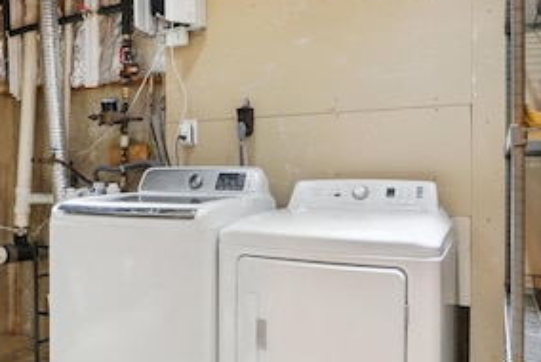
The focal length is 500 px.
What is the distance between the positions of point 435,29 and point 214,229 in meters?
1.26

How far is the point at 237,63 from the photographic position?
8.23 ft

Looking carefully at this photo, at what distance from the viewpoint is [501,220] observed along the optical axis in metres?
2.09

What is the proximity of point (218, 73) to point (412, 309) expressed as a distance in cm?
158

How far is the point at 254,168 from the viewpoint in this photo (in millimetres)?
2271

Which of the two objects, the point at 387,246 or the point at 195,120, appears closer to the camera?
the point at 387,246

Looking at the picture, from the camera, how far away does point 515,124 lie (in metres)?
1.18

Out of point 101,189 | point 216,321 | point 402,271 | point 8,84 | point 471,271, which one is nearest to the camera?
point 402,271

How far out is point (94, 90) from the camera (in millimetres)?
3054

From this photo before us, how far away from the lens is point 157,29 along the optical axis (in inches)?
105

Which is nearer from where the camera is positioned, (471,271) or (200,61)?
(471,271)

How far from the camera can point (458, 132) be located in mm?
2134

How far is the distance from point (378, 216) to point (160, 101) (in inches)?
57.5

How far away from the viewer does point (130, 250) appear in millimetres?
1757

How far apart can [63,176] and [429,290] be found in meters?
2.19

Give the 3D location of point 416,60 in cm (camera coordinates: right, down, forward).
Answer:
(60, -52, 219)

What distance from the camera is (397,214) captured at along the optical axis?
197 centimetres

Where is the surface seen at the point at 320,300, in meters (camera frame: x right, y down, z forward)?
(0.14, 0.35, 1.52)

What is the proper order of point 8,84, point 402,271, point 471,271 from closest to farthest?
point 402,271
point 471,271
point 8,84

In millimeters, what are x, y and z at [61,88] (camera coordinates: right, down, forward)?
(-1279, -562, 2917)

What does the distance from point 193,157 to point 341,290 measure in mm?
1364

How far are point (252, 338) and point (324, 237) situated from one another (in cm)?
41

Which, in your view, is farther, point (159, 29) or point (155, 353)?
point (159, 29)
